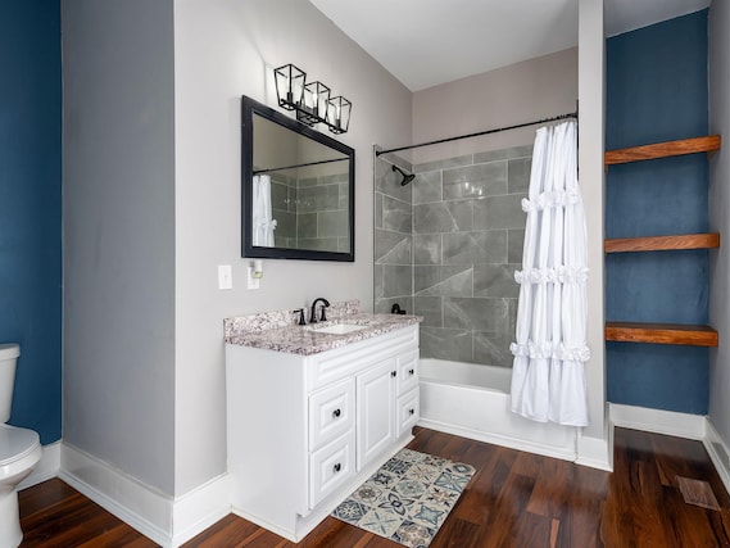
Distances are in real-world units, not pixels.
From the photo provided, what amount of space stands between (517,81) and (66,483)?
4.11 meters

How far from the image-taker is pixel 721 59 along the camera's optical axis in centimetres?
232

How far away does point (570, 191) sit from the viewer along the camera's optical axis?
228 cm

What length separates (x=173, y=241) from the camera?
1.71 meters

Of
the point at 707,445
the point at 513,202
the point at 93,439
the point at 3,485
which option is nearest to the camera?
the point at 3,485

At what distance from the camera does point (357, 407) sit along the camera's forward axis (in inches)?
79.1

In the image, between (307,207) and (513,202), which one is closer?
(307,207)

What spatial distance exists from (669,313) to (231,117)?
3.10 meters

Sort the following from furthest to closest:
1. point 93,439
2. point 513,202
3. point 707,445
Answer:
point 513,202 → point 707,445 → point 93,439

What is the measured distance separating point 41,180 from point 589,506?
10.8ft

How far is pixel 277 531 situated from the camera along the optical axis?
5.79ft

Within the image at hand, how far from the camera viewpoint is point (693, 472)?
2.21 metres

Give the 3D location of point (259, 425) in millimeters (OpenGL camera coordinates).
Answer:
(-482, -694, -1823)

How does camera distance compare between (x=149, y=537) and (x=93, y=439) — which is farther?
(x=93, y=439)

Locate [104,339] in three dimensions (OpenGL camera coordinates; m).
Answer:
(-1.34, -0.34, -2.04)

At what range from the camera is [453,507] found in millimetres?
1906

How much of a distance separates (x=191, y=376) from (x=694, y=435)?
3.20 meters

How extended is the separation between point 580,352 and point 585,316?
210 mm

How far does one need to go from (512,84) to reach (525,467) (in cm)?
289

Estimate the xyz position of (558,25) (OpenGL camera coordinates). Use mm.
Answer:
(1340, 1721, -2729)

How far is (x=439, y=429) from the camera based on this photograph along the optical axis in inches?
110

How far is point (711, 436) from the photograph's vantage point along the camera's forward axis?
2497 mm

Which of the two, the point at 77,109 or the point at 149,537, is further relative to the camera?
the point at 77,109
